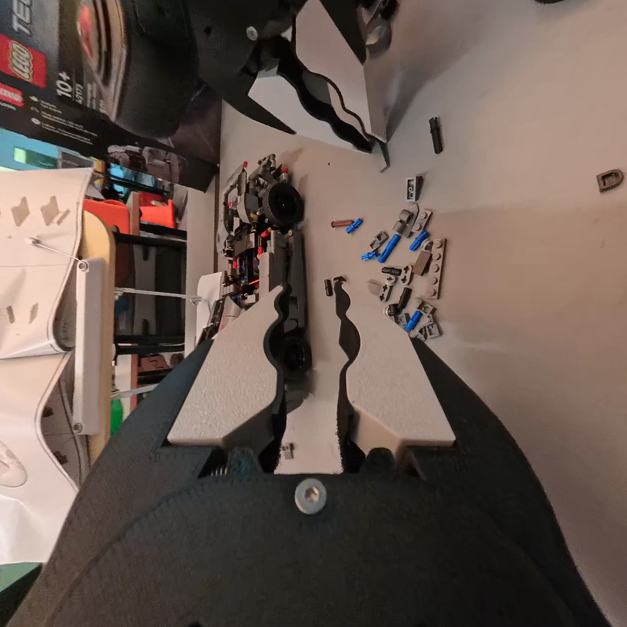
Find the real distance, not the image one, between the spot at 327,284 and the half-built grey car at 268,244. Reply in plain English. It comes to 7.4 centimeters.
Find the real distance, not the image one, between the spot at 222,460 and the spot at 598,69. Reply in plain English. It comes to 22.5 centimeters.
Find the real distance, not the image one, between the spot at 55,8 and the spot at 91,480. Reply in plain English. It comes to 54.3 centimeters.
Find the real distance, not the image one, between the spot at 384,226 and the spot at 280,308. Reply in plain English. It comes to 13.7 centimeters.
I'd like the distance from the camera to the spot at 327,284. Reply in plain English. The spot at 327,284 sits about 25.0 centimeters away.
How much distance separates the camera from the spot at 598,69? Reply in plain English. The spot at 598,69 sits about 12.4 centimeters away.
